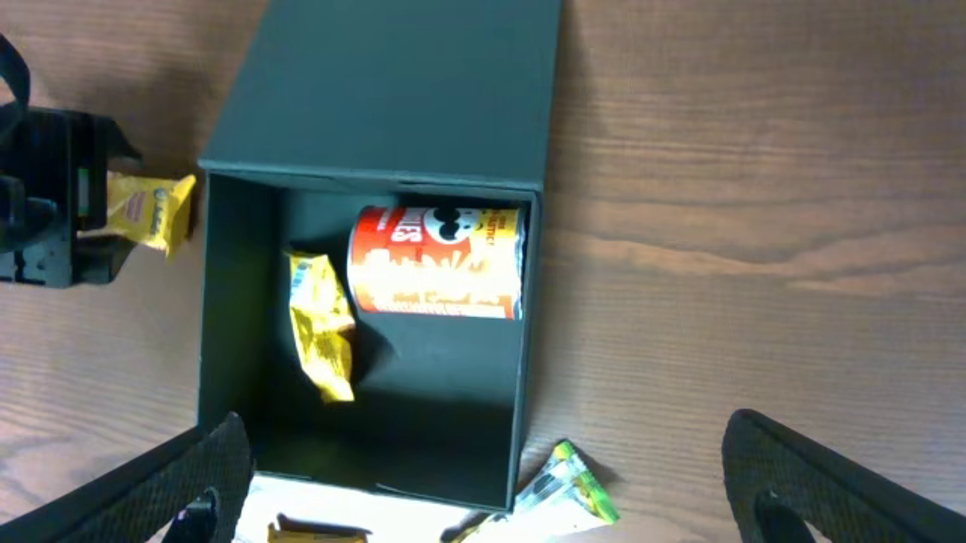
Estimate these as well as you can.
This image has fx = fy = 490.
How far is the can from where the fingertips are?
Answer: Approximately 0.189 m.
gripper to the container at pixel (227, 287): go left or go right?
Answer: Left.
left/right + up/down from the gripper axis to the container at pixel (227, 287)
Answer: Left by 0.159 m and down by 0.066 m.
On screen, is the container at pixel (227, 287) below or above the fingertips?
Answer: Above.
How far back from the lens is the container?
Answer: Approximately 0.306 m.
